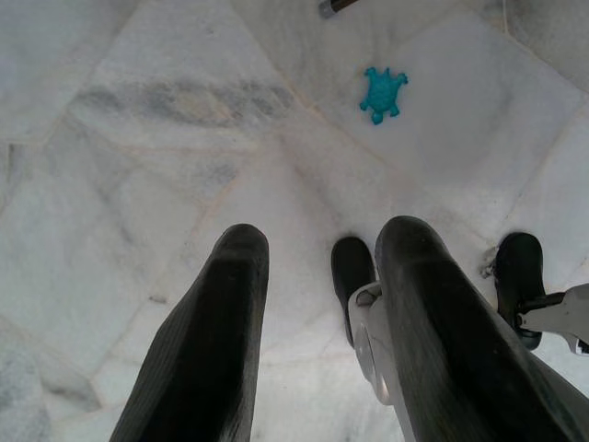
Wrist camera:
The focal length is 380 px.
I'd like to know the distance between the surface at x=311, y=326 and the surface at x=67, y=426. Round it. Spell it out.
Nineteen inches
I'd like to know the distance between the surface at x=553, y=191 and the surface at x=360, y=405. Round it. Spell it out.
Nineteen inches
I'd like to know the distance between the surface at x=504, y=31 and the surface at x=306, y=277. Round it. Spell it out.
Twenty-one inches
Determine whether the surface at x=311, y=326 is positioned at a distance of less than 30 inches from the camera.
Yes
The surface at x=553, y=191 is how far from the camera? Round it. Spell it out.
Twenty-five inches
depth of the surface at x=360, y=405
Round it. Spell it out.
Twenty-six inches
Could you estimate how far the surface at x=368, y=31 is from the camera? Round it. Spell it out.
Twenty-five inches
